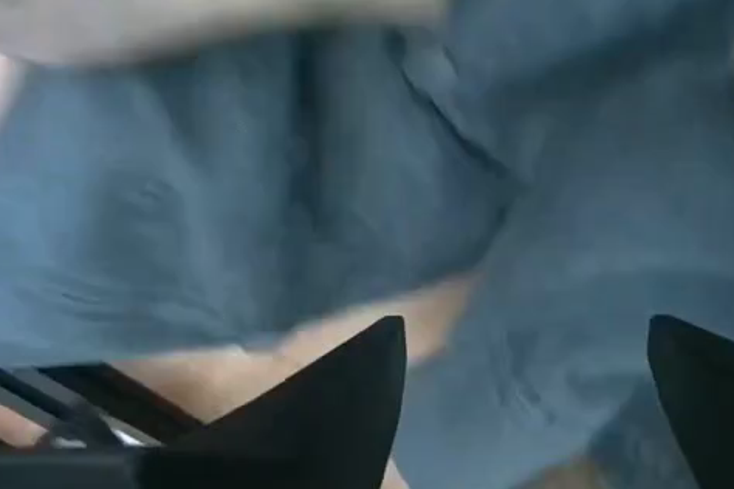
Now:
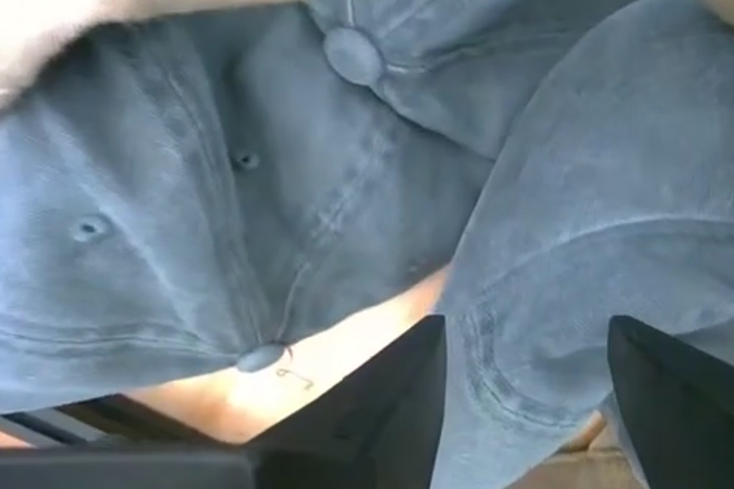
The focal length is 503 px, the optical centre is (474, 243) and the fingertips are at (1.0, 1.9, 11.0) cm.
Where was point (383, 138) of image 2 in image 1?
[432, 146]
